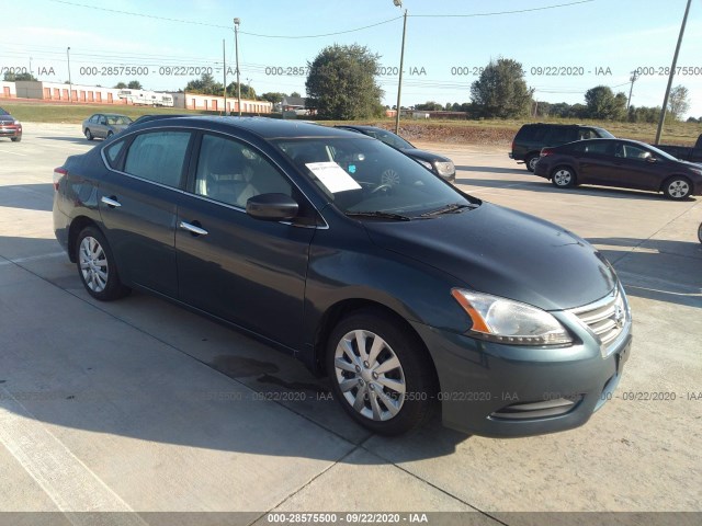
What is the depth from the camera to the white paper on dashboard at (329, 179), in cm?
335.3
